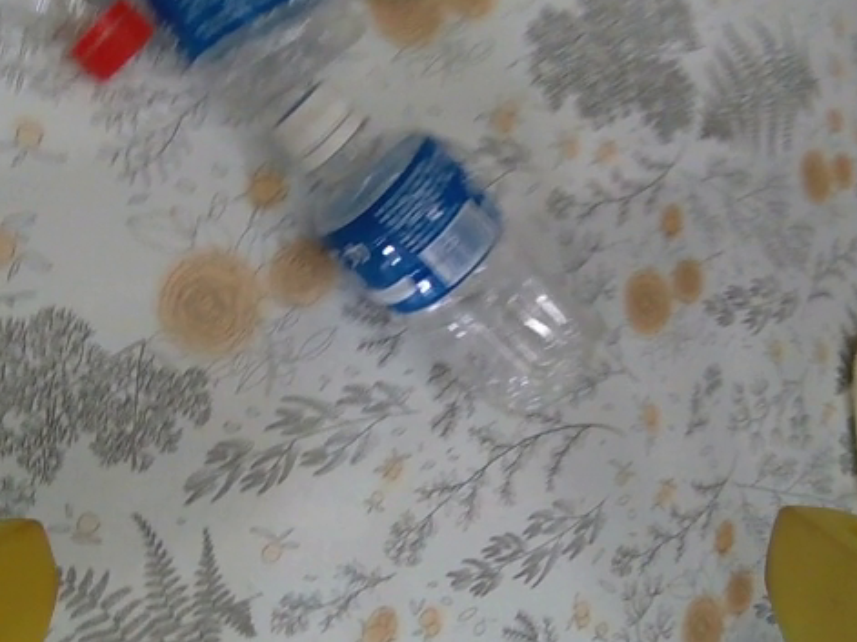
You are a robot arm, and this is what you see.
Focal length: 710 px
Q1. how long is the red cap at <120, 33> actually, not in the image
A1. 2.8 cm

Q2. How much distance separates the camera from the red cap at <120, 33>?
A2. 24.1 cm

